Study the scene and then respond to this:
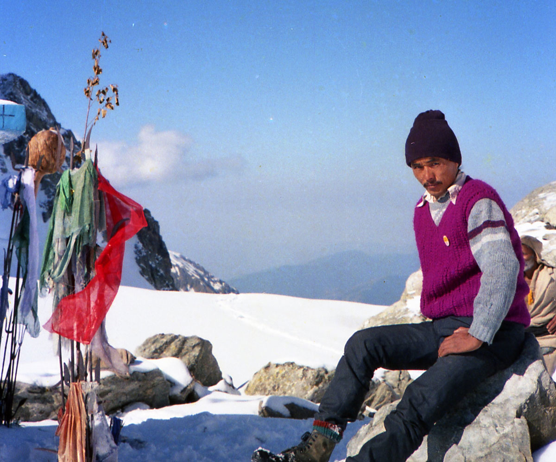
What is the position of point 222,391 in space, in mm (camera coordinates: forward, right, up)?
(6469, -731, -2125)

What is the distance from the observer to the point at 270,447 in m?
3.63

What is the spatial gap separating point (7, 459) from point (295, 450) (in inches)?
70.1

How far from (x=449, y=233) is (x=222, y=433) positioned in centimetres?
259

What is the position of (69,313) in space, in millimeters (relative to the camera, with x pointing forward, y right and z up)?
(2576, -1095, -435)

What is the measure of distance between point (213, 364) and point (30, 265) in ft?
15.9

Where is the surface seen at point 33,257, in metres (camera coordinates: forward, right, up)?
(3.09, -1.54, -0.17)

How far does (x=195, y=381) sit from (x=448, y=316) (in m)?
4.32

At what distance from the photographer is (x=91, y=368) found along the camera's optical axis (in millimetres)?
2701

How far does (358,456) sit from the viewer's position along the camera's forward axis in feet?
6.42

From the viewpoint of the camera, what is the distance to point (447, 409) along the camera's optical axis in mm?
2076

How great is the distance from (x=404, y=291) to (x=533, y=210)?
3.50 metres

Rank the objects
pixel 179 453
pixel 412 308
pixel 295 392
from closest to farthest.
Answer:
1. pixel 179 453
2. pixel 295 392
3. pixel 412 308

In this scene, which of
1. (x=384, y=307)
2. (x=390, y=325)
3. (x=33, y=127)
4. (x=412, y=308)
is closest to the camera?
(x=390, y=325)

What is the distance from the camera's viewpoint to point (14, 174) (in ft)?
10.3

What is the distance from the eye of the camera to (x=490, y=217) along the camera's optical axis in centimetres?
211

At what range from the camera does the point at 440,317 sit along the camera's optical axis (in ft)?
7.52

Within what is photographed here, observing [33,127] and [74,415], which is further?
[33,127]

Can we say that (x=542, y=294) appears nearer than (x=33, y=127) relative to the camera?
Yes

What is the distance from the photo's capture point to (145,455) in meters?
3.35

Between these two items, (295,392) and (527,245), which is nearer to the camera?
(527,245)

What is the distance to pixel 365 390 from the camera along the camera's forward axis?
7.27 ft

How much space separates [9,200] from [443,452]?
289cm
